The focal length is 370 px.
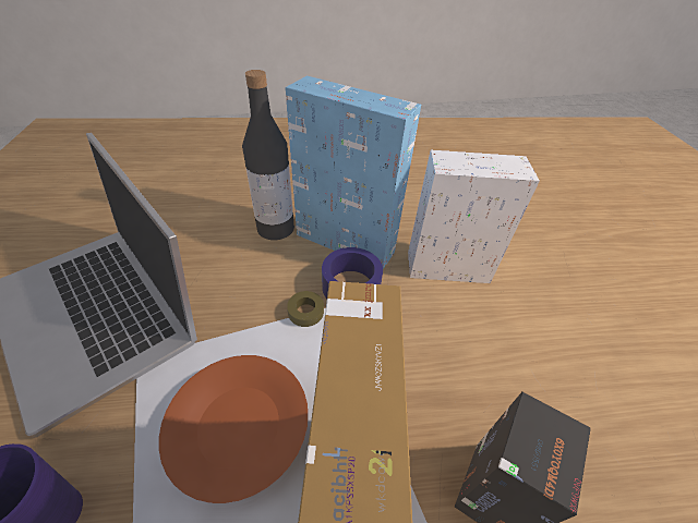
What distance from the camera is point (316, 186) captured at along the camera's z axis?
635mm

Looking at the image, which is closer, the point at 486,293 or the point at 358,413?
the point at 358,413

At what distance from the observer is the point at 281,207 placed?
68.7cm

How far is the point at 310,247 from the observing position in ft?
2.38

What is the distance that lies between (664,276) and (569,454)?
0.58 m

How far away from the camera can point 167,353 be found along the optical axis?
535 mm

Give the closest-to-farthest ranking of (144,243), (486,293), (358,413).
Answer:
(358,413)
(144,243)
(486,293)

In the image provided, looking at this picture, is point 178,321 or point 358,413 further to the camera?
point 178,321

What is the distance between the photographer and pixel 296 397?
49.1 centimetres

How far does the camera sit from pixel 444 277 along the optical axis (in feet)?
2.20

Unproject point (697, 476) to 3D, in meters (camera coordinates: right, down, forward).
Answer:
(0.438, 0.271, 0.462)

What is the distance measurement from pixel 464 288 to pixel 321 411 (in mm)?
504

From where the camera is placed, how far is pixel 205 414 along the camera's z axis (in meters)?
0.48

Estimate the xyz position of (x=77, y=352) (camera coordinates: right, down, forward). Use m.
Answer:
(-0.390, 0.131, 0.530)

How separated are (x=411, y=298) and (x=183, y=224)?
1.586ft

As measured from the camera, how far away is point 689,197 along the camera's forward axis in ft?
2.97

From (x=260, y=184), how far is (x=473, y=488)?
1.752 ft

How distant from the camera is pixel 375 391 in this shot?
22.7cm

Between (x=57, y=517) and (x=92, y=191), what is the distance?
0.68 m

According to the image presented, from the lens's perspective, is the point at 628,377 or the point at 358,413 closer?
the point at 358,413

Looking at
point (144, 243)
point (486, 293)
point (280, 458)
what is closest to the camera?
point (280, 458)

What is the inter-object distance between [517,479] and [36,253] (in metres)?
0.84

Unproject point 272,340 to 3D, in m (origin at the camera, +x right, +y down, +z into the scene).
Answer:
(-0.119, 0.123, 0.571)
